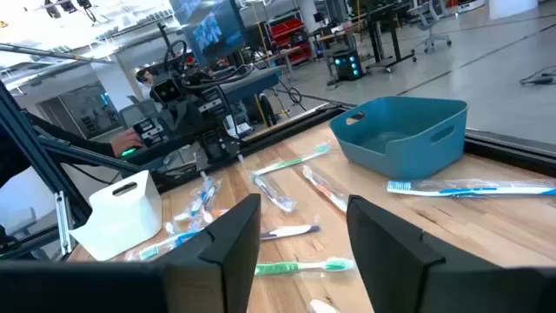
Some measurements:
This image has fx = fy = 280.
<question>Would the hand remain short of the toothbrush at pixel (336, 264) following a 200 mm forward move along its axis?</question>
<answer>No</answer>
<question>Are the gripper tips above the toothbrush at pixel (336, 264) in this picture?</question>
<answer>Yes</answer>
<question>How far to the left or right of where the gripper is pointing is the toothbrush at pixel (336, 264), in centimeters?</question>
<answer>right: 5.4</answer>
